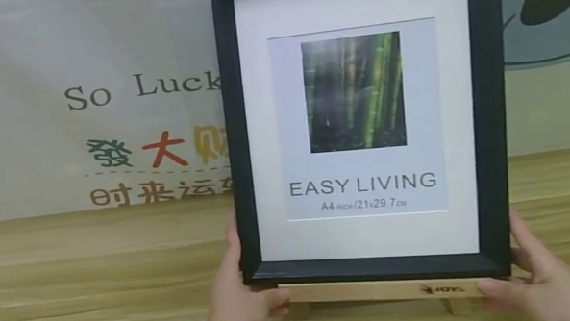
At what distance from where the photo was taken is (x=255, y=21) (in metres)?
0.47

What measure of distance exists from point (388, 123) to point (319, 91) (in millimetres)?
71

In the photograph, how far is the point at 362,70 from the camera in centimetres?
48.3

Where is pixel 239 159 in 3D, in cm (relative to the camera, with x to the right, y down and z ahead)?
(-4.4, -0.1, 48.1)

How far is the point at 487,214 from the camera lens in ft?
1.65

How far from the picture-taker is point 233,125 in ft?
1.56

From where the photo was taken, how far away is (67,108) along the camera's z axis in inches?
21.40

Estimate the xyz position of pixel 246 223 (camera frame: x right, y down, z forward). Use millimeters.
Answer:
(-38, 69, 496)

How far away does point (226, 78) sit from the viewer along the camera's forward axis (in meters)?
0.47

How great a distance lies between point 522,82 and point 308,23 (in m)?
0.42

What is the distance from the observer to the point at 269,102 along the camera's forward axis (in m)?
0.48

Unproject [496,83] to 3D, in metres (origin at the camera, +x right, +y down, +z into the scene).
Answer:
(0.176, -0.074, 0.475)

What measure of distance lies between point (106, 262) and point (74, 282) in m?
0.05

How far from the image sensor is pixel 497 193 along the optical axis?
1.624ft

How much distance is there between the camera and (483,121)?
1.601 ft

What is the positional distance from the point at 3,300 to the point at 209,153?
12.80 inches

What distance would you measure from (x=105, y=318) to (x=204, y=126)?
0.28 m

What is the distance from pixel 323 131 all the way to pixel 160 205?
0.33 m
